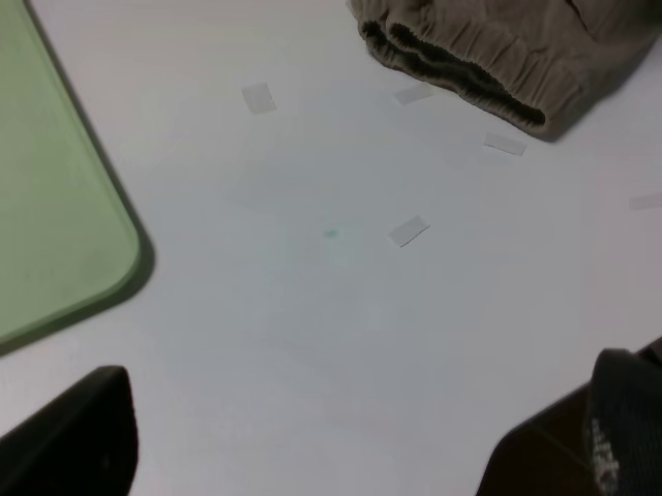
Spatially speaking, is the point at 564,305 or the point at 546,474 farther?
the point at 564,305

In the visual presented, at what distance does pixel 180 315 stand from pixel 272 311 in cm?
5.6

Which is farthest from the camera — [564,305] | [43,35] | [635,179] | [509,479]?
[43,35]

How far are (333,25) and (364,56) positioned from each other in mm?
44

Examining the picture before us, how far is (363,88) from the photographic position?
19.41 inches

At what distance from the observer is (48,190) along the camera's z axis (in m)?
0.431

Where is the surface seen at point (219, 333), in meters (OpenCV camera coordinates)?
(-0.067, 0.054, 0.382)

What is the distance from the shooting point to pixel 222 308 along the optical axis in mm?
390

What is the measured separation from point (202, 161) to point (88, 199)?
0.265ft

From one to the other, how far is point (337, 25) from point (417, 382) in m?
0.315

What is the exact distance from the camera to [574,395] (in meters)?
0.361

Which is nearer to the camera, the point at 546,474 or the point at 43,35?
the point at 546,474

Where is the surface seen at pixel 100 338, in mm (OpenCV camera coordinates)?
(-137, 56, 379)

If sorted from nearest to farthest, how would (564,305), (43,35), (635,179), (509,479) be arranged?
(509,479) → (564,305) → (635,179) → (43,35)

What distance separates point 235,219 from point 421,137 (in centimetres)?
15.1

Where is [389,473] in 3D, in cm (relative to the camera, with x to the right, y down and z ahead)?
(3.2, 12.3, 34.0)

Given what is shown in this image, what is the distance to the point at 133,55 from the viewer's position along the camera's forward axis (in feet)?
1.661

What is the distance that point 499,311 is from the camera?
39.2cm

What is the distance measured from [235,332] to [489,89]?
0.260 metres

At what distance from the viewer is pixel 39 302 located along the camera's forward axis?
0.387 metres

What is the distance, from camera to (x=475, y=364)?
37.4 centimetres

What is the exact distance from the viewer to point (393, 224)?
1.394ft

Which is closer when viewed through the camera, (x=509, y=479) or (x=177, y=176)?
(x=509, y=479)
